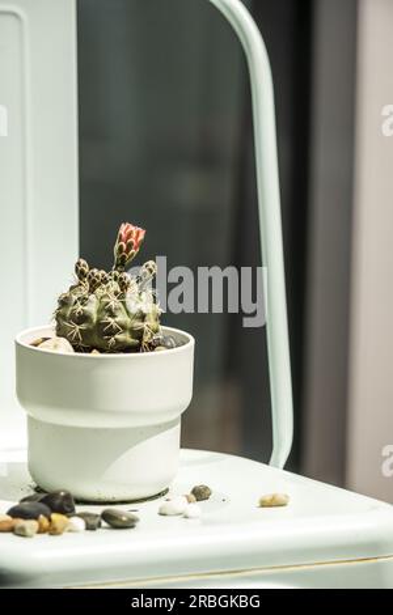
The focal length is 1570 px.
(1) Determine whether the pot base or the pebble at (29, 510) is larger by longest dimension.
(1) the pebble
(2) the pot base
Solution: (2)
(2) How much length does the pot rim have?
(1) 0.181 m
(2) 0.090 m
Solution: (2)
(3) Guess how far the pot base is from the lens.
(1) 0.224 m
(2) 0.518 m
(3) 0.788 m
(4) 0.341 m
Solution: (3)
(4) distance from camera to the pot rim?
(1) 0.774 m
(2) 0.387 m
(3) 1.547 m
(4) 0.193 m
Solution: (1)
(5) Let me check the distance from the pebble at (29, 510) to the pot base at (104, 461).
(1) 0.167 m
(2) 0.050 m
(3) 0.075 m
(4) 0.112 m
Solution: (2)
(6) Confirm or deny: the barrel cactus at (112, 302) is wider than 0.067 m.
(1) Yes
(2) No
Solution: (2)
